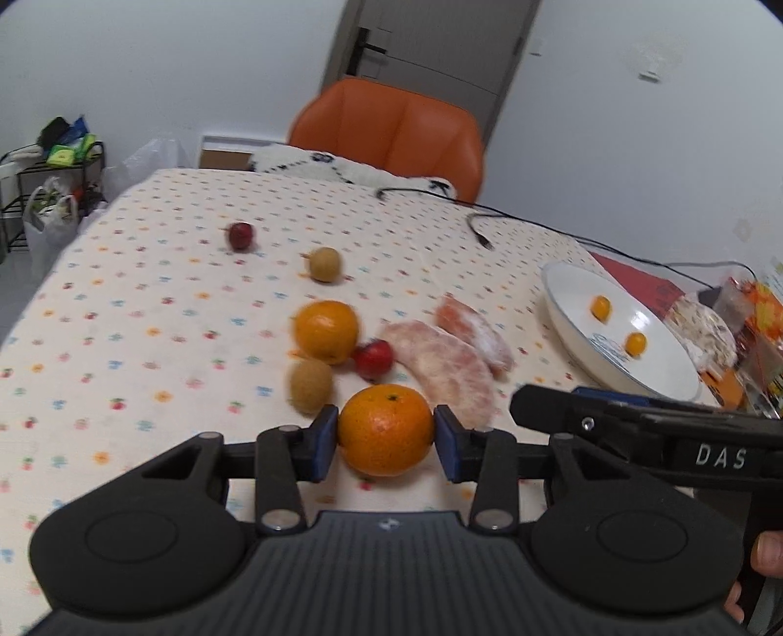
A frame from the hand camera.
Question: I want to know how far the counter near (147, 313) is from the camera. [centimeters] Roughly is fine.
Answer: ~19 centimeters.

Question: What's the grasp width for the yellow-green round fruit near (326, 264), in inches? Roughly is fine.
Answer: ~1 inch.

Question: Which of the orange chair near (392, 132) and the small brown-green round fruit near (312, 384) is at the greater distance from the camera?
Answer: The orange chair.

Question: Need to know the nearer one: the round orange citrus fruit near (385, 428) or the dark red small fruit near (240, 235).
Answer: The round orange citrus fruit.

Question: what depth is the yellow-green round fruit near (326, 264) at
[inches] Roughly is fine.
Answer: ~10 inches.

